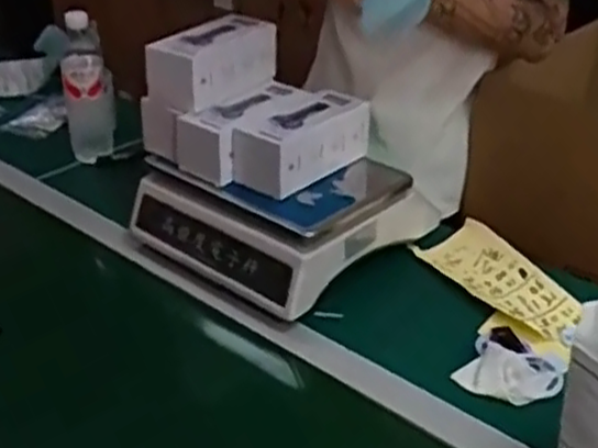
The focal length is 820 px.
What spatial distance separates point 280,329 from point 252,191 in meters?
0.164

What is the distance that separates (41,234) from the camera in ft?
3.970

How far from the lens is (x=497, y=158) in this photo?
1.134 meters

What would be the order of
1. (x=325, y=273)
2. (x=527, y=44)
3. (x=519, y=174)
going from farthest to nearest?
(x=519, y=174) > (x=527, y=44) > (x=325, y=273)

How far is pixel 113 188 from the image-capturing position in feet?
4.198

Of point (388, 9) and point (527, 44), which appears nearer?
point (388, 9)

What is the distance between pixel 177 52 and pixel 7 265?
20.63 inches

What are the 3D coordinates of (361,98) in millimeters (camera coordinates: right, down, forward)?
(76, -155, 1009)

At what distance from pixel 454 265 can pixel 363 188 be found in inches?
5.75

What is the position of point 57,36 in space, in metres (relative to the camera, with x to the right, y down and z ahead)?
(-0.425, -0.330, 1.435)

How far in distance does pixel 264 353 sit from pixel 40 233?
1.420 ft

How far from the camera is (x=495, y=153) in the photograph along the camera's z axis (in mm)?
1131

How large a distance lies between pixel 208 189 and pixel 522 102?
0.445 meters

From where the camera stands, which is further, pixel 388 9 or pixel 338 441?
pixel 338 441

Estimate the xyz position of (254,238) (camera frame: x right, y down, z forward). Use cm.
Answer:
(-4.9, 1.6, 90.2)

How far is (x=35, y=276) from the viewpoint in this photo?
1.276 meters

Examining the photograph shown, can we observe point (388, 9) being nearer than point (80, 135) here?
Yes

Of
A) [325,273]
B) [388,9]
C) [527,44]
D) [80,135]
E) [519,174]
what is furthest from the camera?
[80,135]

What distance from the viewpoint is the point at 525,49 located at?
1017 millimetres

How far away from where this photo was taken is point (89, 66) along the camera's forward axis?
114.1 cm

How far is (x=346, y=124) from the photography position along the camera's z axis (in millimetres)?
941

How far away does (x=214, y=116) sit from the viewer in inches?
35.93

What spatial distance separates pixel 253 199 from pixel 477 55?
1.123 feet
